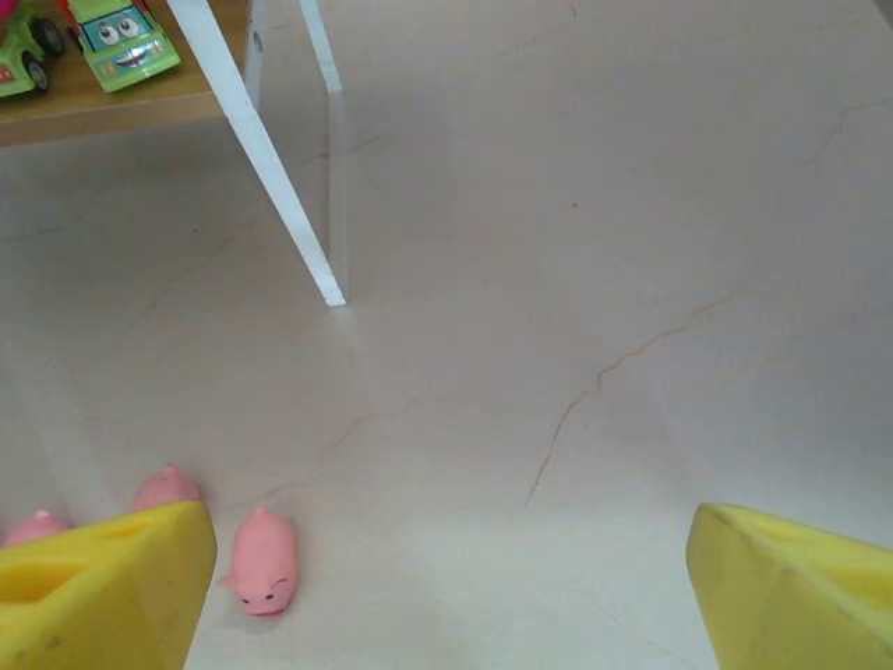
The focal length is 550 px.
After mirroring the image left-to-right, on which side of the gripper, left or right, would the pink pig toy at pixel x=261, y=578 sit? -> right
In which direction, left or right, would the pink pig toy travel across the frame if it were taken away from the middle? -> left
